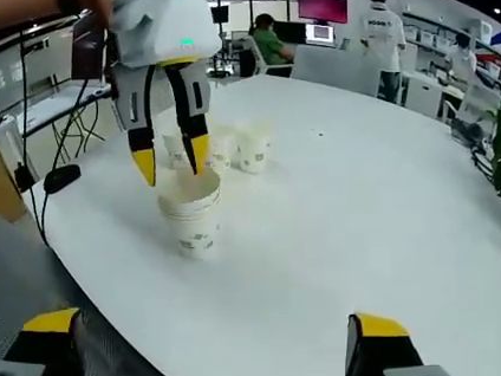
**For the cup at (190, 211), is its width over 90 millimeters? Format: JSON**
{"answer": false}

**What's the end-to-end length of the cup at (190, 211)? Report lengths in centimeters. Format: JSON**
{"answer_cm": 11.2}

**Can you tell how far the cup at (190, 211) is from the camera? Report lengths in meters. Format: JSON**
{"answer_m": 0.258}

